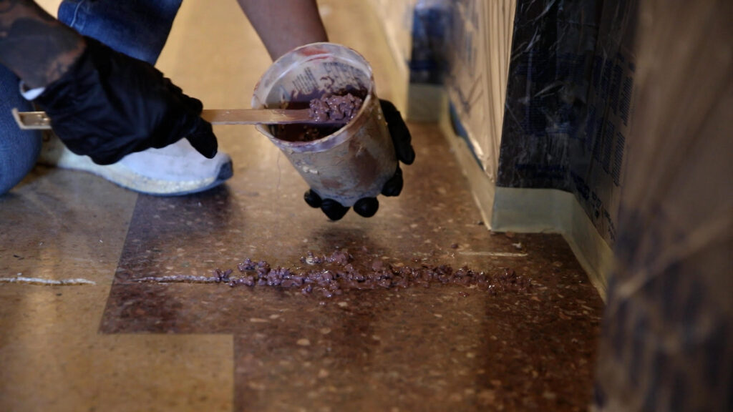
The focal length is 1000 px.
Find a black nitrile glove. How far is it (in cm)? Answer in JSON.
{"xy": [121, 108], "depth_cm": 82.6}
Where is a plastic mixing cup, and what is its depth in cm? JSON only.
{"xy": [346, 145], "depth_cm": 86.8}
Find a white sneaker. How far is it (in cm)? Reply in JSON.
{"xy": [148, 168], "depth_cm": 106.7}
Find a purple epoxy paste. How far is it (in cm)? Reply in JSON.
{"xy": [366, 275], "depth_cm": 93.2}
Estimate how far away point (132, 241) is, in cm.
98.7
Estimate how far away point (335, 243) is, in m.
0.992
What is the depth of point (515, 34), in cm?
93.1
